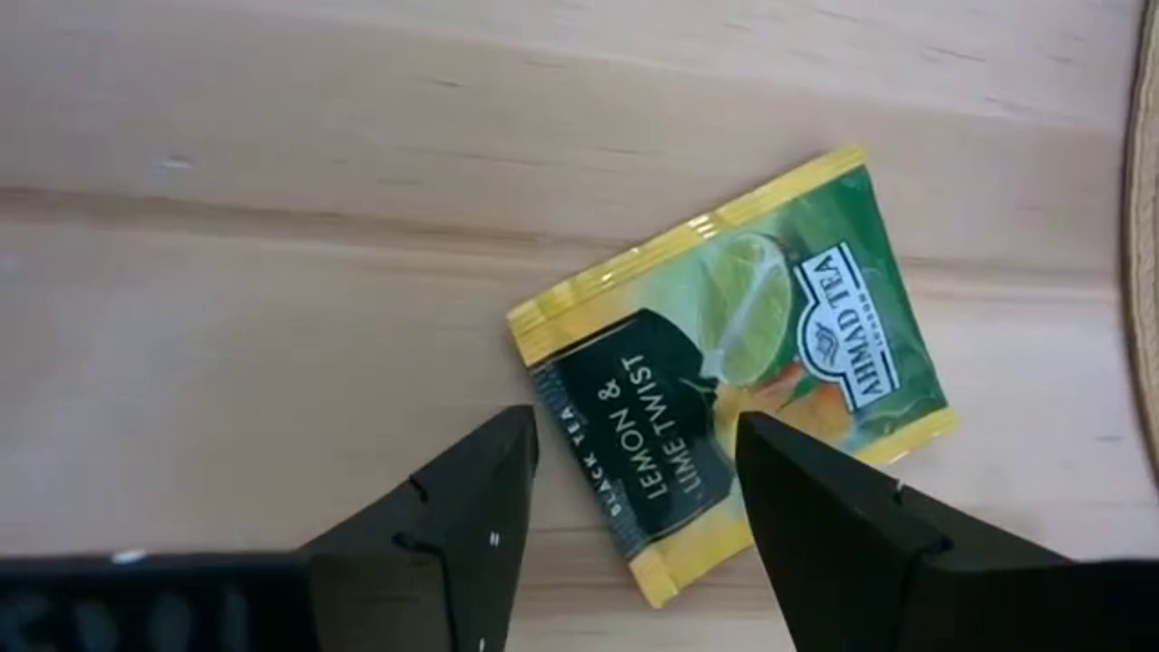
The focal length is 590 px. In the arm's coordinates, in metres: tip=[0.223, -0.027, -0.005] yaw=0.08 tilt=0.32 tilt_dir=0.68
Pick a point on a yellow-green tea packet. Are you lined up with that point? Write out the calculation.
Yellow-green tea packet: at (725, 372)
Spot straight below the gripper: (630, 426)
Error right in the picture ~ 0.019 m
Error up in the picture ~ 0.010 m
Picture right, in the arm's axes = (cos(yaw), sin(yaw)) = (cos(0.08), sin(0.08)) = (0.997, 0.080)
Picture up, in the arm's axes = (-sin(yaw), cos(yaw)) = (-0.080, 0.997)
Move = error right * picture right + error up * picture up = 0.019 * (0.997, 0.080) + 0.010 * (-0.080, 0.997) = (0.018, 0.011) m
Goal = tip + move = (0.223, -0.027) + (0.018, 0.011) = (0.241, -0.016) m
Distance to move = sqrt(0.018**2 + 0.011**2) = 0.021 m
Lined up (within 0.02 m)? 0.021 >= 0.02, so no
